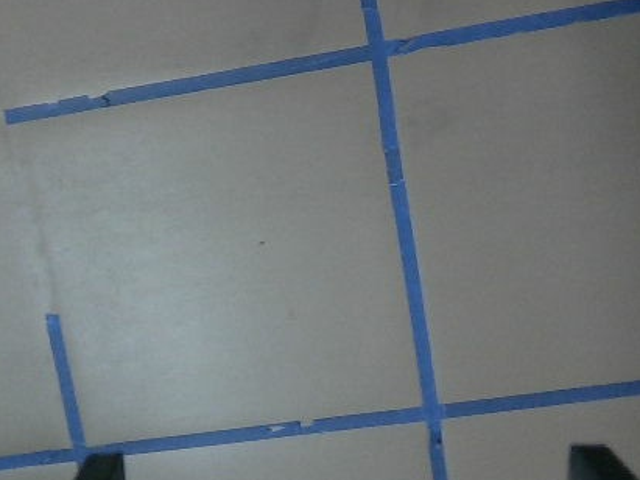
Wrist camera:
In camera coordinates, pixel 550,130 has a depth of 17.8in.
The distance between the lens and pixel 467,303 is 18.7in.
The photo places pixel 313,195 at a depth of 18.4in.
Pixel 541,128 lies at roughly 17.8in from the camera.
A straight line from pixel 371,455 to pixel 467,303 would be 4.9in long.
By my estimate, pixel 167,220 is 18.8in from the camera.
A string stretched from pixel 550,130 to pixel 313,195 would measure 6.1in.
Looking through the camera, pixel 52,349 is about 19.6in away.
